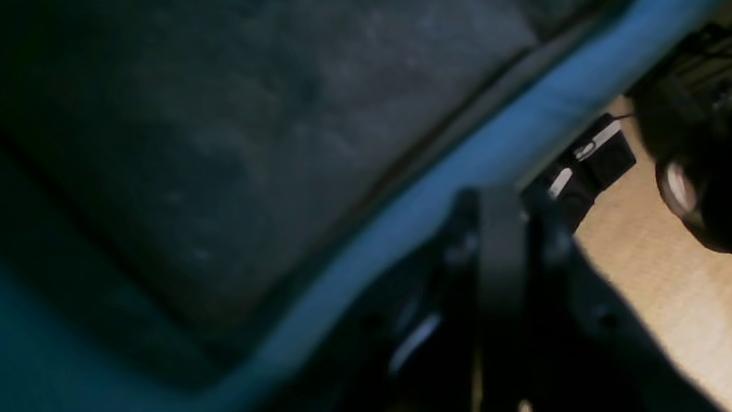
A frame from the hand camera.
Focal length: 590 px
Work out how far the spot at pixel (440, 288) is from the camera's viewpoint. In inches, please. approx. 3.6 inches
Depth of the spot at pixel (335, 231) from the viewer (inches)? approx. 8.1 inches
Is it the case that the spot at pixel (495, 229) is closer to the camera than the spot at pixel (364, 42)? yep
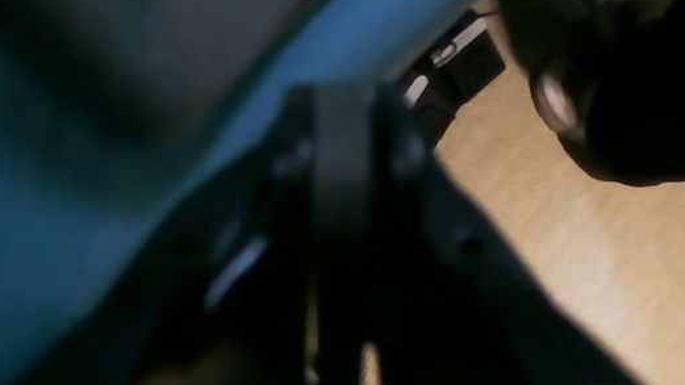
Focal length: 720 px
Work out how far the spot at pixel (132, 86) is from the camera's viewpoint. In inches, please. approx. 7.8 inches
Depth of the spot at pixel (170, 380) from the viewer (inches)? approx. 2.9 inches
Is it the case that the spot at pixel (547, 104) is closer to the camera than the spot at pixel (61, 204)? nope
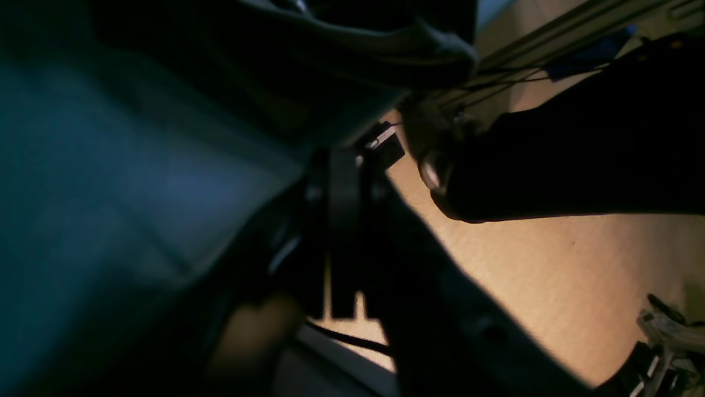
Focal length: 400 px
Work out how far the spot at pixel (693, 233) is from the camera's viewpoint. In inches, please. approx. 73.0 inches
Depth of the spot at pixel (348, 121) from the viewer (inches)? approx. 9.3 inches
Is it the case that the spot at pixel (70, 366) is closer to the camera than the spot at pixel (225, 120)? yep
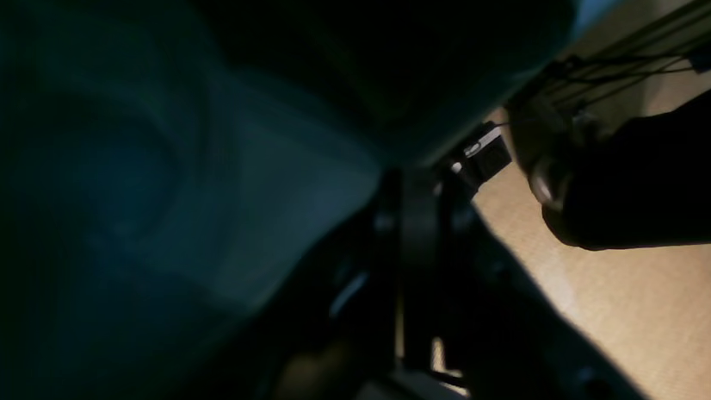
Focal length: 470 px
Work out how far the spot at pixel (293, 240) is from the camera's viewpoint. In inches, please. approx. 8.0 inches
Depth of the spot at pixel (676, 251) from the viewer (inches)? approx. 48.3 inches
Is it the case that the spot at pixel (398, 146) is closer to the camera than the spot at pixel (166, 259)? nope
